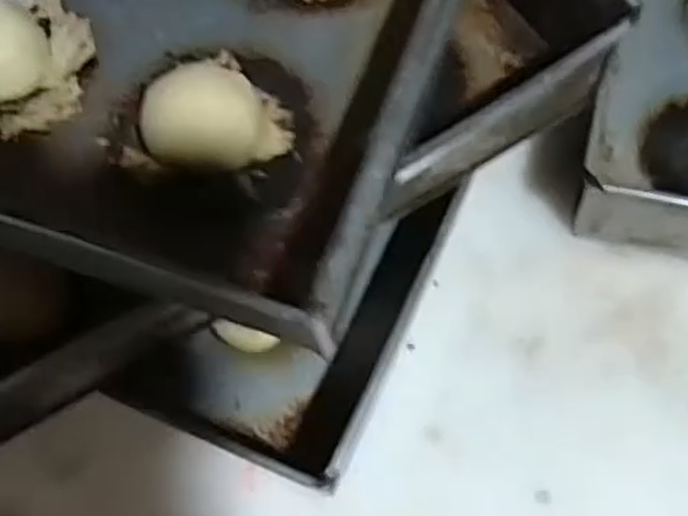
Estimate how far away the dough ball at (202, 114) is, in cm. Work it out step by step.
Edge pixels: (138, 114), (265, 114)
True size ≈ 5.3 cm
Apparent size = 265 − 138 = 127 px
Focal length ≈ 790 px
Distance from the camera = focal length × true size / apparent size = 790 × 5.3 / 127 = 33.0 cm
